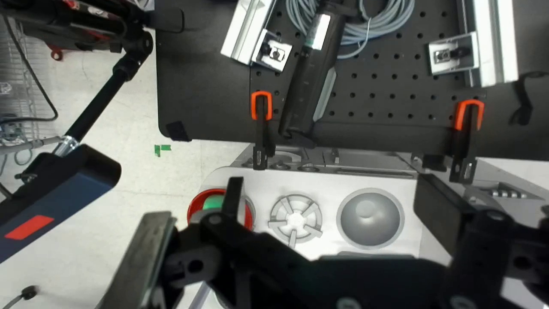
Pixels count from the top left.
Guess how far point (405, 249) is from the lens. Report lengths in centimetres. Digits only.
77.9
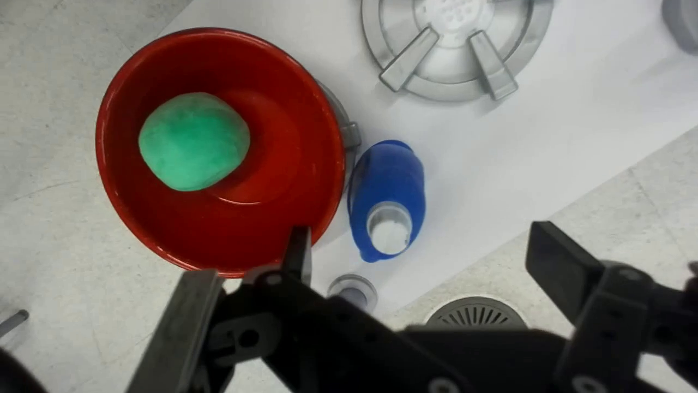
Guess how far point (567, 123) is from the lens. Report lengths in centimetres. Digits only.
30.7
